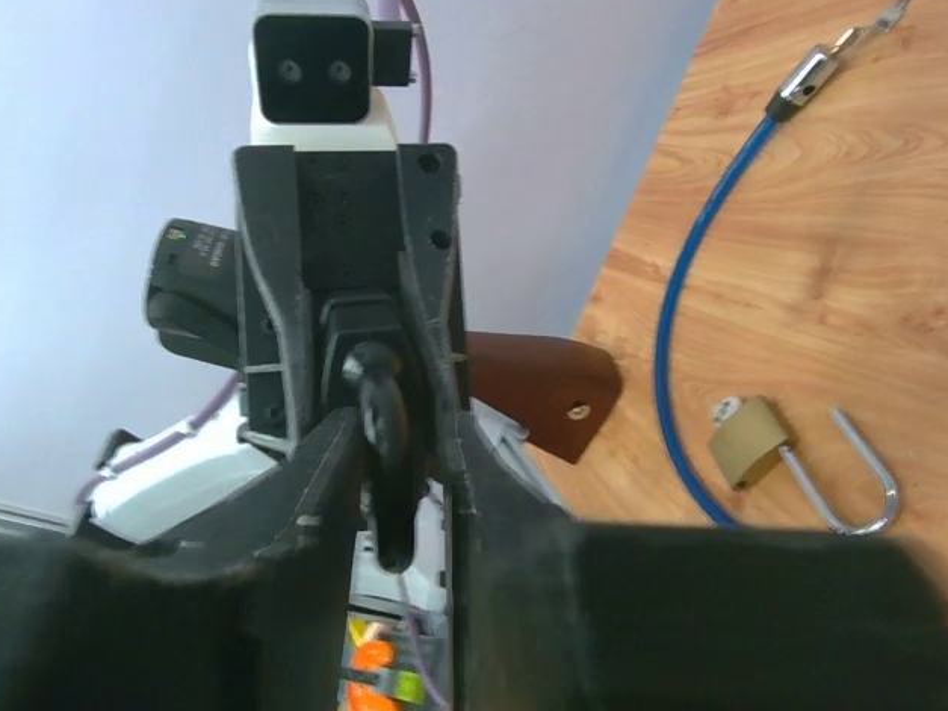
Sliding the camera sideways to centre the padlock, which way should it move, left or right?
right
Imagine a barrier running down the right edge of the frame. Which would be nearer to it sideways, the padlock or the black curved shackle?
the padlock
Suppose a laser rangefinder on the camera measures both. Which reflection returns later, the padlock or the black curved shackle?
the padlock
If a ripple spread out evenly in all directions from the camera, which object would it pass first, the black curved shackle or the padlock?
the black curved shackle
